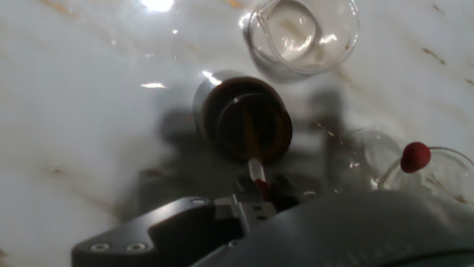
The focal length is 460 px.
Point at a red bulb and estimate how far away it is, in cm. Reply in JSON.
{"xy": [416, 154], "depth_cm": 24.2}
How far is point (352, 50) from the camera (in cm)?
35.9
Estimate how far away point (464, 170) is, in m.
0.373
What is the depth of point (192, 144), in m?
0.358
